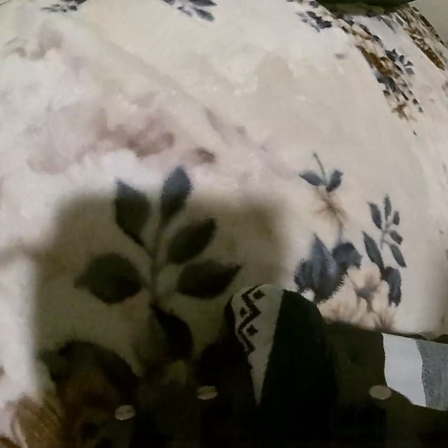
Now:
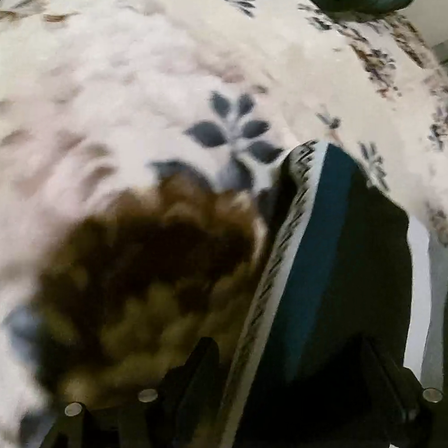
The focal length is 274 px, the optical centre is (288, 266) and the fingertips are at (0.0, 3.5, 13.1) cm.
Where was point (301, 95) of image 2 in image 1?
[278, 147]
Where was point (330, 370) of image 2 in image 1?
out of view
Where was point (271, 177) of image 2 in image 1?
[217, 325]
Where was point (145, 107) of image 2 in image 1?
[16, 251]
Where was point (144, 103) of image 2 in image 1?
[13, 244]
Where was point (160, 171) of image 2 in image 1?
[50, 369]
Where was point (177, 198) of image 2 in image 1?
[82, 403]
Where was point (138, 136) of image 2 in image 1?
[14, 307]
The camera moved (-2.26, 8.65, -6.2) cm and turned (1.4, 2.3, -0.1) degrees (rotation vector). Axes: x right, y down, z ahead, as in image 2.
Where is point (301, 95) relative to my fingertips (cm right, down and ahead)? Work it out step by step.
Match in image 1: (278, 147)
Lens distortion: too large to triangulate
Depth ≈ 21.0 cm
Right of the camera ≈ 1.2 cm
Down from the camera ≈ -15.3 cm
From the fingertips = (right, down, depth) - fingertips = (1.2, -15.3, 21.0) - (0.0, 3.5, 13.1) = (1.2, -18.8, 7.9) cm
Is that point where the fingertips would close? no
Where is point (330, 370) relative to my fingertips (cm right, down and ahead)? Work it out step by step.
Match in image 1: out of view, so can't triangulate
Depth ≈ 11.4 cm
Right of the camera ≈ 1.9 cm
Down from the camera ≈ 4.6 cm
From the fingertips = (right, down, depth) - fingertips = (1.9, 4.6, 11.4) - (0.0, 3.5, 13.1) = (1.9, 1.1, -1.7) cm
Is that point where the fingertips would close? yes
